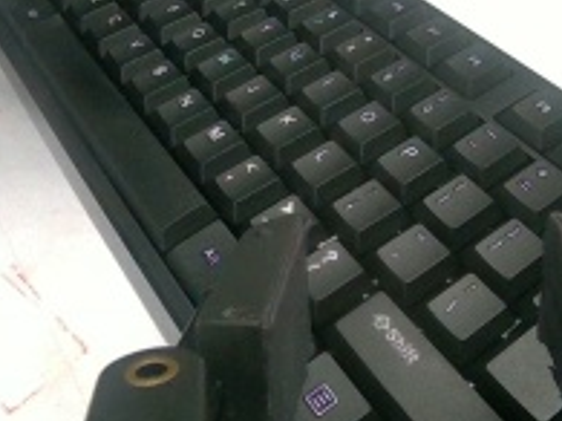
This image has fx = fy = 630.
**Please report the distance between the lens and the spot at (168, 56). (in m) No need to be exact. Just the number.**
0.22

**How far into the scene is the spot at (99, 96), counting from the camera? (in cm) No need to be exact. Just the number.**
21

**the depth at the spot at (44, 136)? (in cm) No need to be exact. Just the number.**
23

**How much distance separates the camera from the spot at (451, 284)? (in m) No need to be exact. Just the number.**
0.15

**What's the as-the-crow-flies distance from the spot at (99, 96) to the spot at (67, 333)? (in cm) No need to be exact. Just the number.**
8

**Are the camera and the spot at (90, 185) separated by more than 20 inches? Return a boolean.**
false

